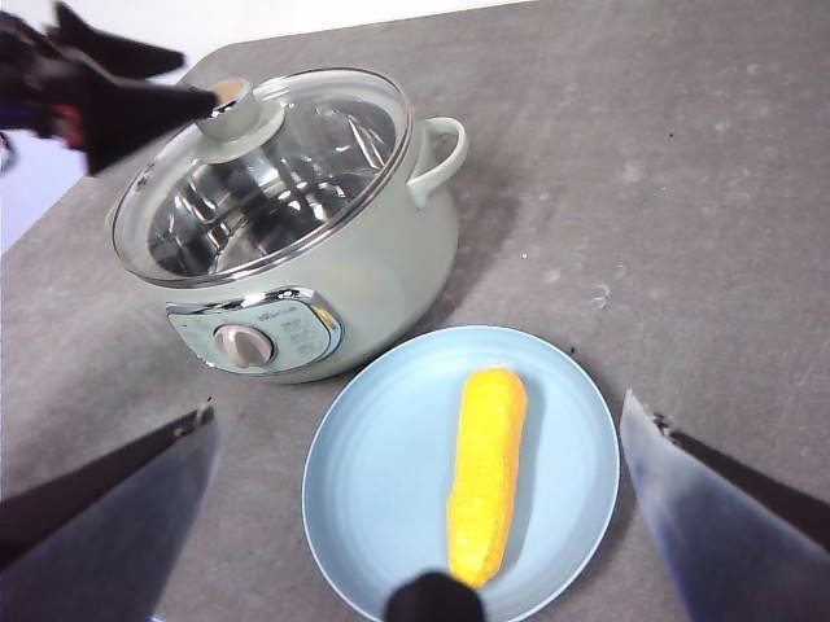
Give the horizontal offset in the image from the fingertips to the plate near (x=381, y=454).
Answer: left by 2.9 centimeters
How far is it, along the gripper's heading, from the fingertips to the plate?
Answer: 22.3 centimeters
gripper pushed 21 centimeters where it points... still short of the lid?
Answer: yes
Is it a move to the right to line the TCP up with the corn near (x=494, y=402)?
Answer: yes
Distance the end effector must still advance to come level with the corn?
Answer: 19.8 centimeters
For the gripper to line up with the plate, what vertical move in the end effector's frame is needed?
Answer: down by 16.6 centimeters
What lateral offset separates the lid from the gripper's fingertips?
Answer: left by 14.9 centimeters
